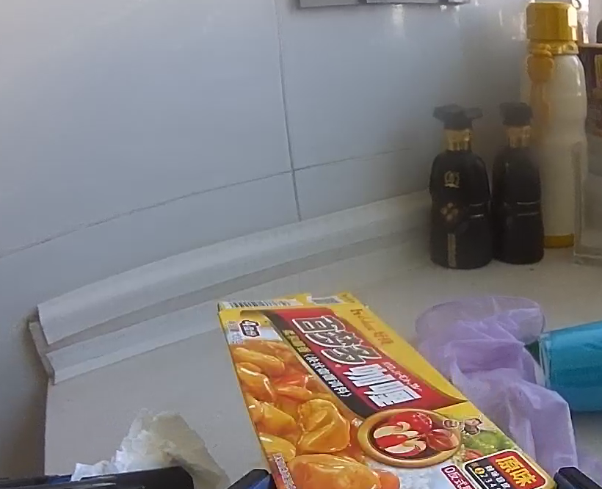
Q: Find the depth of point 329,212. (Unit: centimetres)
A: Its depth is about 49.6 cm.
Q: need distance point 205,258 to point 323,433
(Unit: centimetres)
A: Close to 34.6 cm.
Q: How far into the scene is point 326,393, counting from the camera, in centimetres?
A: It's 13.8 cm away.
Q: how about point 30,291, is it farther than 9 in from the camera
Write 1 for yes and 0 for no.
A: 1
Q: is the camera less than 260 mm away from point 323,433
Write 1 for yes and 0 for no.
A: 1
